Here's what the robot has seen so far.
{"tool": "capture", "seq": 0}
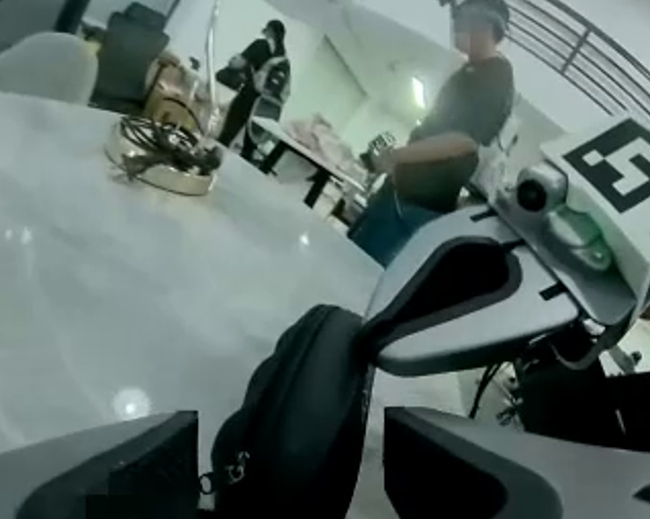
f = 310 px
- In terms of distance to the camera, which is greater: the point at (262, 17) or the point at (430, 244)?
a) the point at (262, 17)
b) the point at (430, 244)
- a)
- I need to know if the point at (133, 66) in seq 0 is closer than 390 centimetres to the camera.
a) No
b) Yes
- b)
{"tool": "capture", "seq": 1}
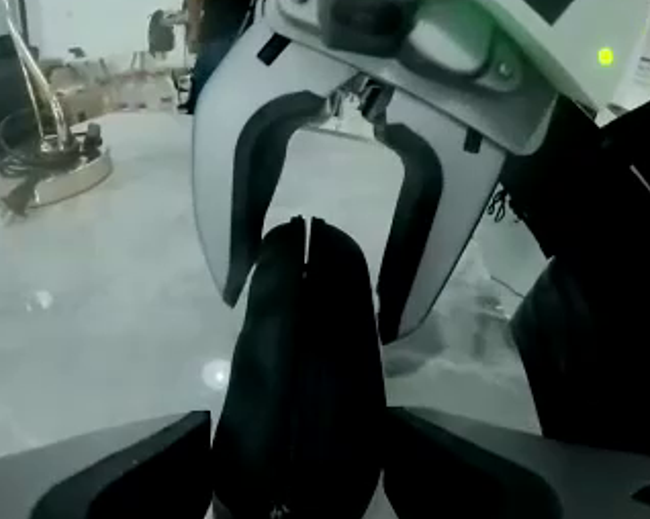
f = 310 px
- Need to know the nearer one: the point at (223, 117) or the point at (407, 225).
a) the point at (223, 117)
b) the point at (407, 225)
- a)
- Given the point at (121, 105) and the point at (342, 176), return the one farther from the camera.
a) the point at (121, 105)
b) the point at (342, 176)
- a)
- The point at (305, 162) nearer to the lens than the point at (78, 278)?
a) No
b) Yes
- a)
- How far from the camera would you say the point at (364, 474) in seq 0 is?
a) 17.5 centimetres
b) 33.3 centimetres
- a)
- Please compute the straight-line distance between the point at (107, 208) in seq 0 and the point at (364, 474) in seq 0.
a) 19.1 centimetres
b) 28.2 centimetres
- b)
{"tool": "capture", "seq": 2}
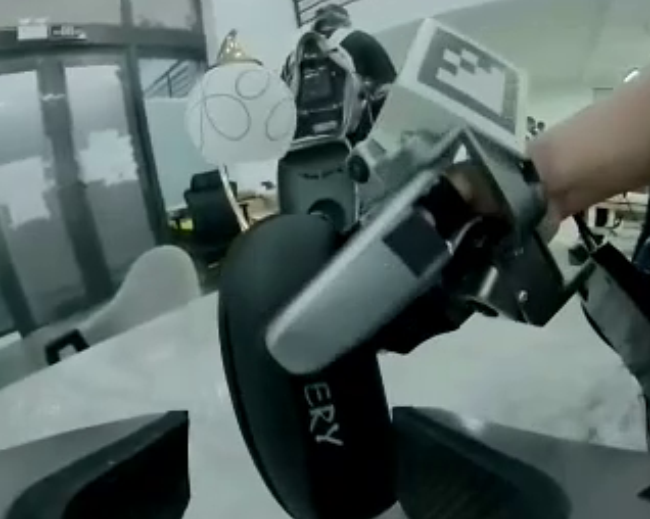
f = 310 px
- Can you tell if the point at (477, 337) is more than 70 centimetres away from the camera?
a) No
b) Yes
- a)
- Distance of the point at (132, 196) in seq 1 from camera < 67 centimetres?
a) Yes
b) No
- a)
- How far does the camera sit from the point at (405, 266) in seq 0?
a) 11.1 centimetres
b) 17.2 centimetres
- b)
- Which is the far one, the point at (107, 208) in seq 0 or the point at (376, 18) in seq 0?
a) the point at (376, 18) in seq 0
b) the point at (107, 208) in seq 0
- a)
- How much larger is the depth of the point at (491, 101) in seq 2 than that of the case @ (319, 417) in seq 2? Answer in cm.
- 2.0 centimetres
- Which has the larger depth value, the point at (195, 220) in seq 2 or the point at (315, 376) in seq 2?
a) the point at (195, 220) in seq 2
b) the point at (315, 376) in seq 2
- a)
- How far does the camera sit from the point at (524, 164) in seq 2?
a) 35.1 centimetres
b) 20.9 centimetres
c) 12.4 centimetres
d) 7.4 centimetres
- c)
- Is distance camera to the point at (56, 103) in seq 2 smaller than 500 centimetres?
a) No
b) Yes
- b)
